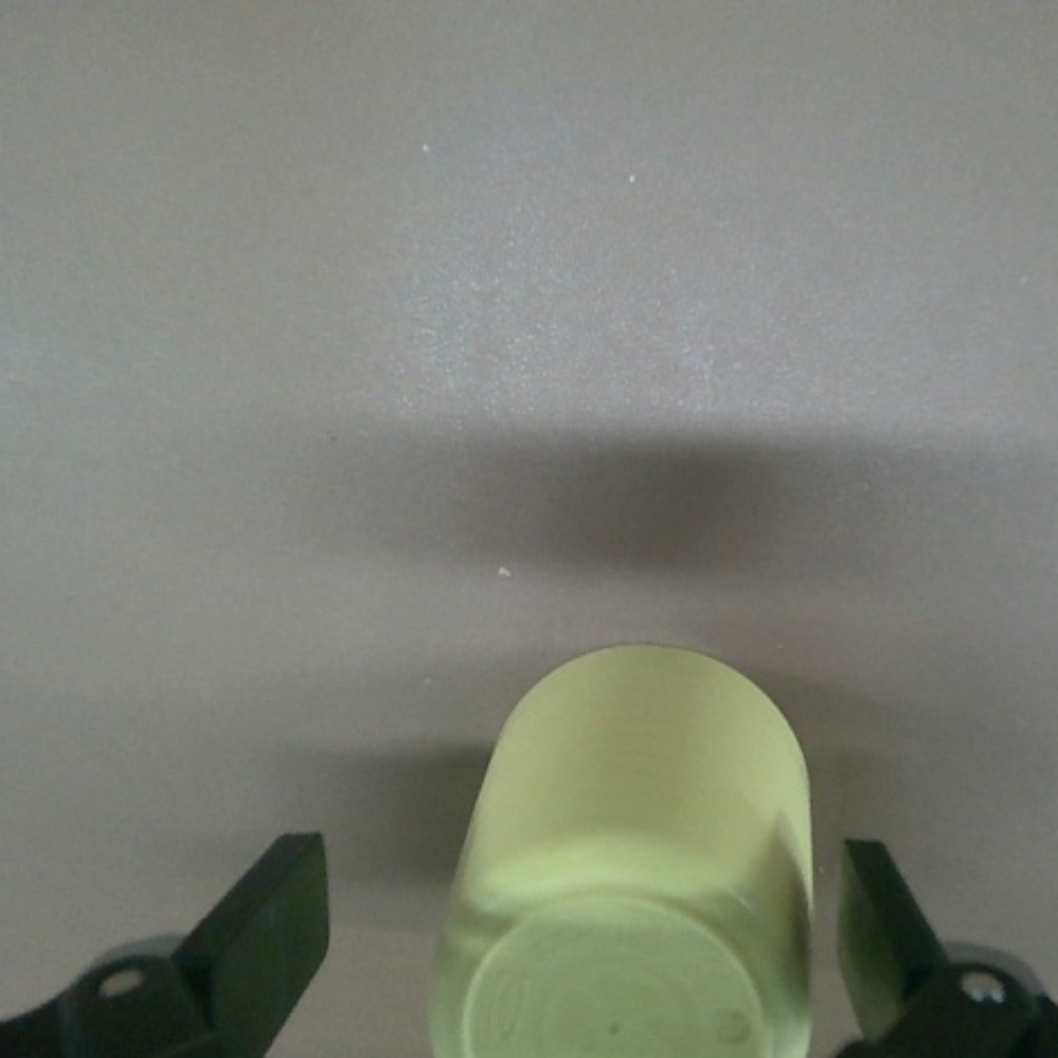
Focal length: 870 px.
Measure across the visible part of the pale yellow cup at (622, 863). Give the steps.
Physical size ≈ 5.7 cm
Edges: (460, 863), (811, 863)
Apparent size = 811 - 460 = 351 px
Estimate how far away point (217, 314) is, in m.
0.197
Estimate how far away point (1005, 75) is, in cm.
18.3
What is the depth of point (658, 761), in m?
0.142
